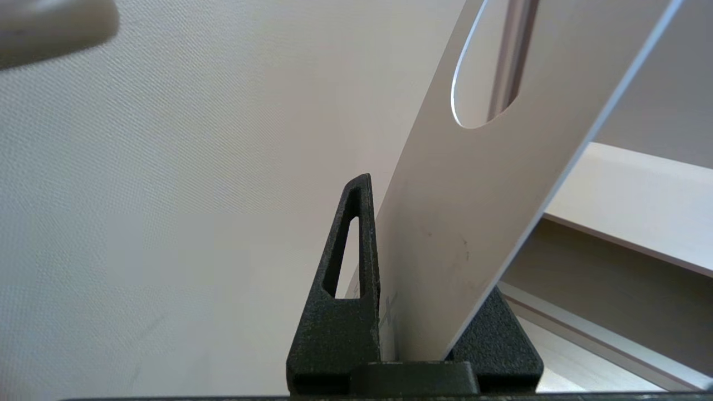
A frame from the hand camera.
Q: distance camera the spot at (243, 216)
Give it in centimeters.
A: About 30 cm.
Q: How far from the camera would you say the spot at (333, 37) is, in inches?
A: 12 in from the camera.
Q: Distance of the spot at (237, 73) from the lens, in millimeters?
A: About 251 mm from the camera.
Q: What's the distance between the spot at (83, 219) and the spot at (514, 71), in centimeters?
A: It comes to 75 cm.
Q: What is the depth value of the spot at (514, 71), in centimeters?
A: Approximately 72 cm.
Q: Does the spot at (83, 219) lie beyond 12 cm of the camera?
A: Yes
